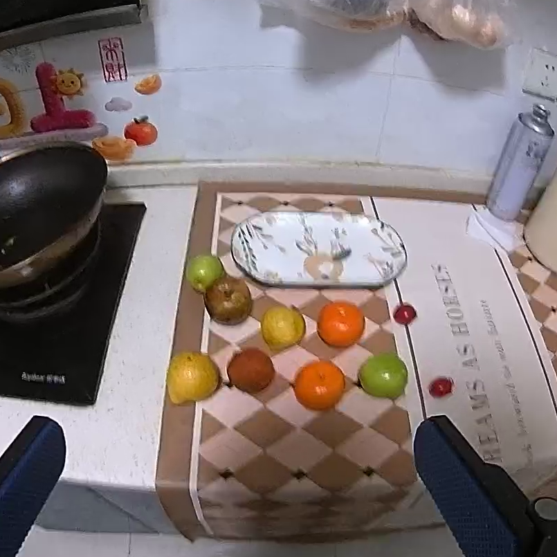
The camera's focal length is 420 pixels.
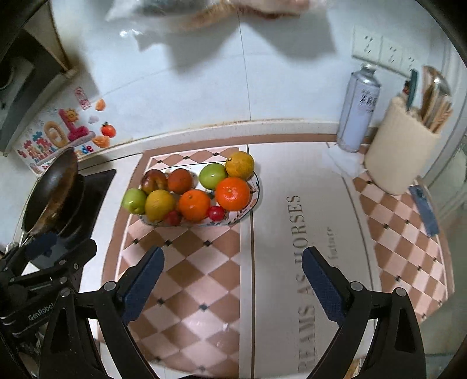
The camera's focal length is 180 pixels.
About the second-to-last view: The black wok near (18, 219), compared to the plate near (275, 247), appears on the left side in the image.
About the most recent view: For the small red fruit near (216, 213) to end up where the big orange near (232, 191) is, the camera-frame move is 2.9 centimeters right, 4.0 centimeters up and 0.5 centimeters back.
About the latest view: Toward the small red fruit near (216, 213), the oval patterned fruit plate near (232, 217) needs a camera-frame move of 2.9 centimeters left, 0.8 centimeters up and 1.1 centimeters back.
